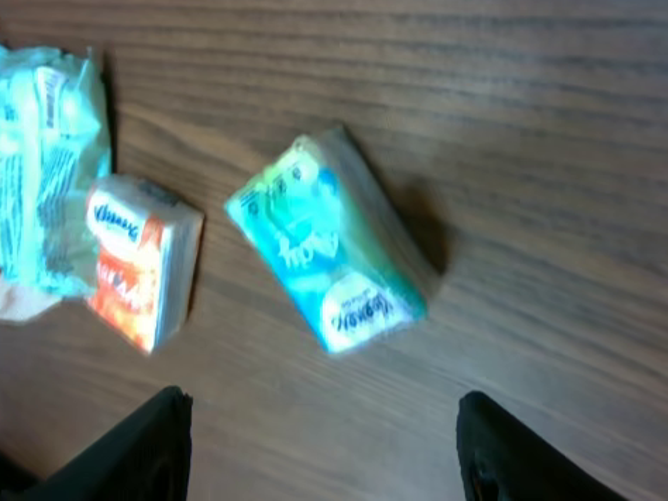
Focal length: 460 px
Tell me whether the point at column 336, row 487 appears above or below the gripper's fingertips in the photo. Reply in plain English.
In the photo, the point at column 336, row 487 is below the gripper's fingertips.
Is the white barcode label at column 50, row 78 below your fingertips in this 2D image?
No.
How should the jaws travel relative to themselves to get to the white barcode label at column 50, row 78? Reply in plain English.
For the jaws to reach the white barcode label at column 50, row 78, they need to travel 12.6 centimeters left, 5.5 centimeters up and 13.9 centimeters forward.
